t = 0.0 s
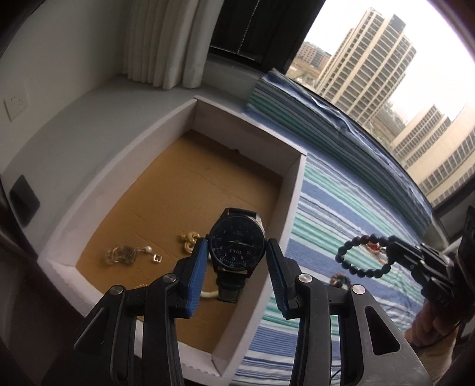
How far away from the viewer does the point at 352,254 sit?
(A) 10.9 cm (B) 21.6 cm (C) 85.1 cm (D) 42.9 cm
(D)
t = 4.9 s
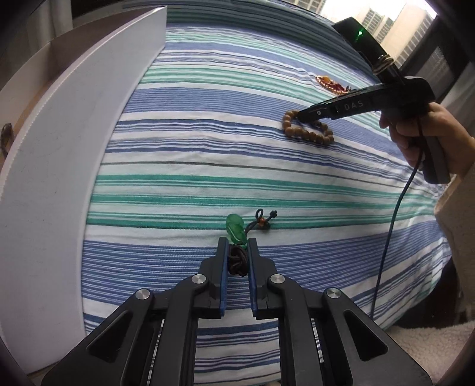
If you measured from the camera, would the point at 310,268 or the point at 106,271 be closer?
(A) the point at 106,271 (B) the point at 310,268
(A)
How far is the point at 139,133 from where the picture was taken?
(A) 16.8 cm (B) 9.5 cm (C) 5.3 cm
(A)
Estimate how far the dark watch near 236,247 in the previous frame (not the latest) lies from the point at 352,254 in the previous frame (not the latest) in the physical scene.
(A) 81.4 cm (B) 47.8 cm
(B)
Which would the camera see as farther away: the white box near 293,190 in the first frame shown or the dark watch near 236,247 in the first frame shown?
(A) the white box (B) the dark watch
(A)
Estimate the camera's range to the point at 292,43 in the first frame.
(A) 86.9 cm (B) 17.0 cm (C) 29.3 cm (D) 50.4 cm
(D)
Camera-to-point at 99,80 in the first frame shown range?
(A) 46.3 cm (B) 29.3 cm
(A)
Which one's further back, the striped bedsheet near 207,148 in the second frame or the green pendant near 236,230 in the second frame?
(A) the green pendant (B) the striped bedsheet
(B)
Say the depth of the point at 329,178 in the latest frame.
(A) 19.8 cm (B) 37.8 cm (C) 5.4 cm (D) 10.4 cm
(A)
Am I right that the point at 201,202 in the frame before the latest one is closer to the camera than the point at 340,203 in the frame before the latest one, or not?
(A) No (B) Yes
(B)
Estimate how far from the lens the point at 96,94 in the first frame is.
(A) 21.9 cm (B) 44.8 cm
(B)
